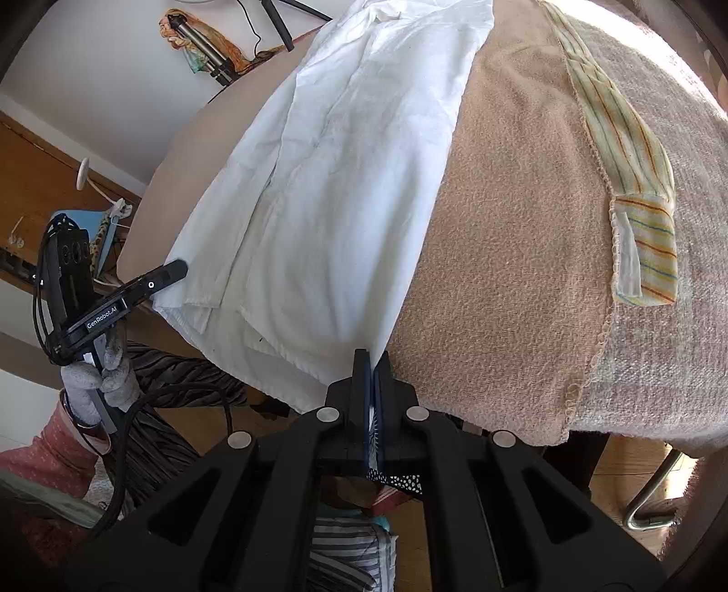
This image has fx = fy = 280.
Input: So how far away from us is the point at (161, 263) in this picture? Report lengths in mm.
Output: 304mm
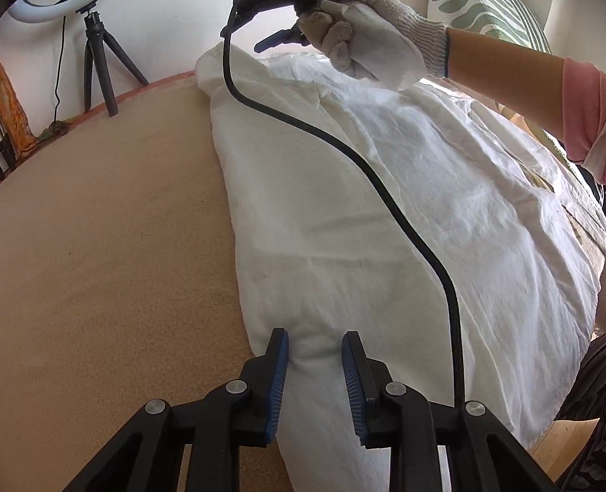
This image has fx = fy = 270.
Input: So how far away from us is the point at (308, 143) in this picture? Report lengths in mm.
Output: 194mm
